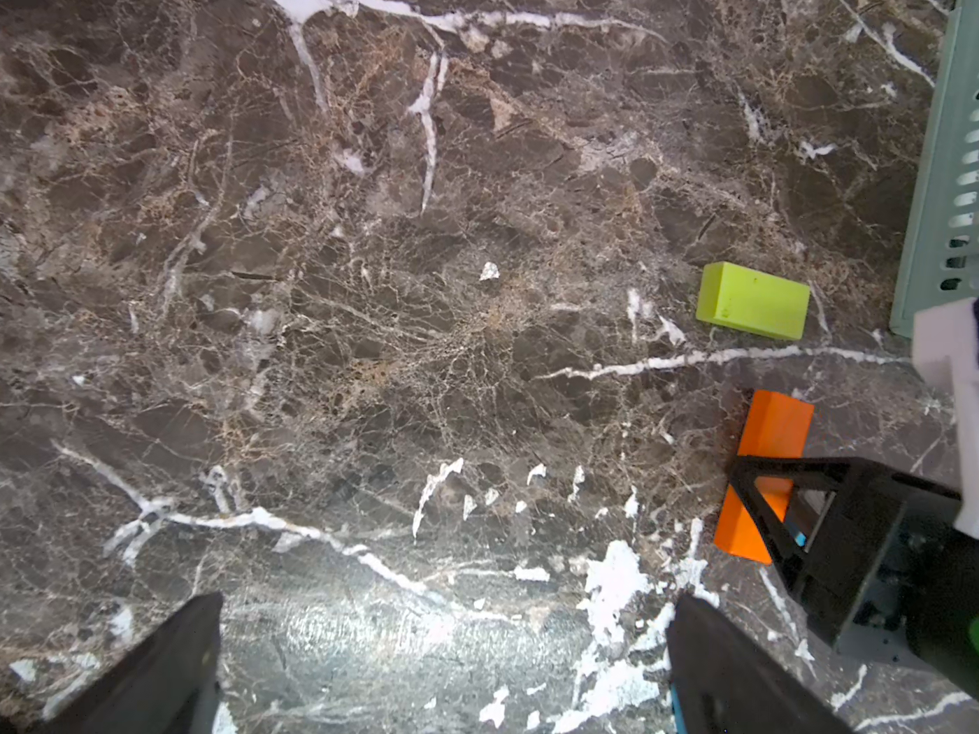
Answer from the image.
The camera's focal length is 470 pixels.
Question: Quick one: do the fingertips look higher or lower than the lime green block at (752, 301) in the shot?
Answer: In the shot, the fingertips appear lower than the lime green block at (752, 301).

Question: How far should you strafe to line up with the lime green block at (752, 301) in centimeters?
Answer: Best guess: 16.9 cm to the right.

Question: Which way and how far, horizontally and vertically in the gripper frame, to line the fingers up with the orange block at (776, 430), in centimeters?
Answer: The in-plane displacement from the gripper axis to the orange block at (776, 430) amounts to 18.6 cm to the right and 6.5 cm down.

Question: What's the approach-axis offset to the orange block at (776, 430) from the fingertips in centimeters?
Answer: Estimated 15.7 cm.

